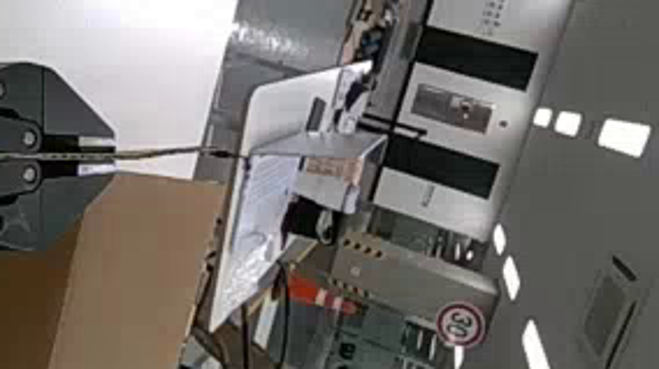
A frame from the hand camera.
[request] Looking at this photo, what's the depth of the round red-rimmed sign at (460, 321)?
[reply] 4.77 m
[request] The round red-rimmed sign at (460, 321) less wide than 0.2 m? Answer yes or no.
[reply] No
